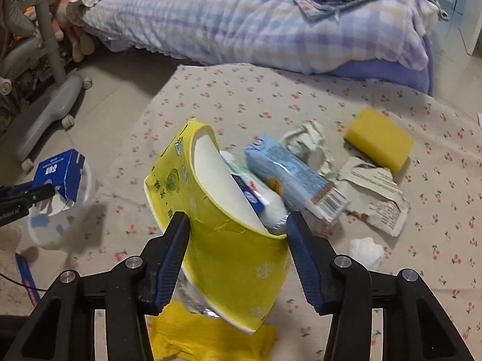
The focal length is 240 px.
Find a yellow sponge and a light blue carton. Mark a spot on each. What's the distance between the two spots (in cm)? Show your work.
Yellow sponge: at (379, 141), depth ≈ 25.6 cm
Light blue carton: at (291, 179), depth ≈ 22.2 cm
Offset across the image ≈ 13.0 cm
Depth offset = 25.6 − 22.2 = 3.4 cm
Distance = √(offset across the image² + depth offset²) = √(13.0² + 3.4²) = 13.4 cm
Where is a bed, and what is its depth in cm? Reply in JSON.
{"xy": [256, 3], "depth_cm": 42.0}
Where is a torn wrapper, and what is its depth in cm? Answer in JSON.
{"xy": [375, 194], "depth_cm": 23.2}
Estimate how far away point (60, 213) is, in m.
0.224
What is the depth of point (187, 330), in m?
0.177
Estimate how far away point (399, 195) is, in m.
0.221
